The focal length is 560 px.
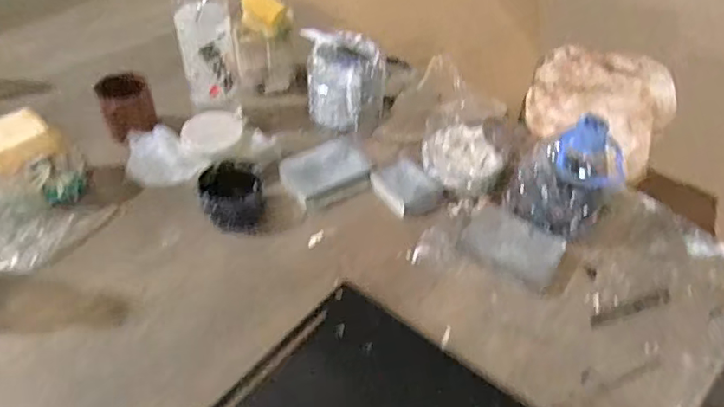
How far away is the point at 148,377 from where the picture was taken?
506mm

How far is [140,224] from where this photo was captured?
633 millimetres

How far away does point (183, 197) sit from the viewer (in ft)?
2.147

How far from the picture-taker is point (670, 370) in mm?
523

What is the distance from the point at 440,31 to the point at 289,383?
0.608m

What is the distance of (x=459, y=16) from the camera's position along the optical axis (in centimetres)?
84.2

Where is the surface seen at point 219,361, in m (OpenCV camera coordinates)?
(-0.133, 0.148, 0.523)

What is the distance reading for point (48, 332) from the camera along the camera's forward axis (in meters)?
0.536

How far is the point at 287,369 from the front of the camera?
1.651 ft

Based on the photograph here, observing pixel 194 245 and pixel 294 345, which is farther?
pixel 194 245

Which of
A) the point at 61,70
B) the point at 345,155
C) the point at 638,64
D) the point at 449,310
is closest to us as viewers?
the point at 449,310

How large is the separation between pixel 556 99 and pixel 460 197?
8.12 inches

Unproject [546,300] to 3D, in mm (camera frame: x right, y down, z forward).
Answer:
(191, 100, 580)

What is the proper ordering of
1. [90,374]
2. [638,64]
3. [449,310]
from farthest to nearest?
[638,64], [449,310], [90,374]

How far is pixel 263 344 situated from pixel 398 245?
18.4 centimetres

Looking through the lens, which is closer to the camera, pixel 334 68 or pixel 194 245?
pixel 194 245

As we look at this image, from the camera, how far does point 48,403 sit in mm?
485

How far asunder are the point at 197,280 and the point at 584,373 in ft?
1.290

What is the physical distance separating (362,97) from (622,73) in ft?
1.116

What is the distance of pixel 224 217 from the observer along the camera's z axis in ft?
2.052

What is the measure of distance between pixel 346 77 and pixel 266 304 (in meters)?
0.308

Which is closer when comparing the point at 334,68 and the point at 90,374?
the point at 90,374

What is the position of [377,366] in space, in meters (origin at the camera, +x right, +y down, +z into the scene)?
(0.014, 0.152, 0.520)
